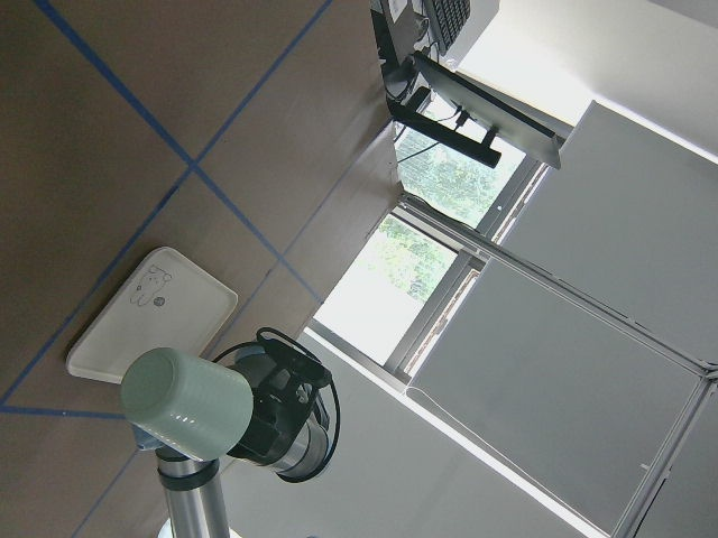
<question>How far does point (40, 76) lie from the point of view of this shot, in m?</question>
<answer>Point (40, 76) sits about 0.481 m away.</answer>
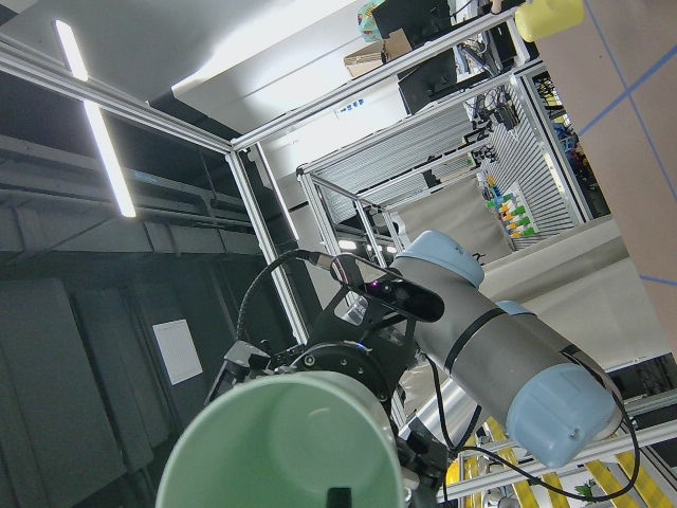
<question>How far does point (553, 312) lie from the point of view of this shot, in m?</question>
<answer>Point (553, 312) sits about 1.864 m away.</answer>
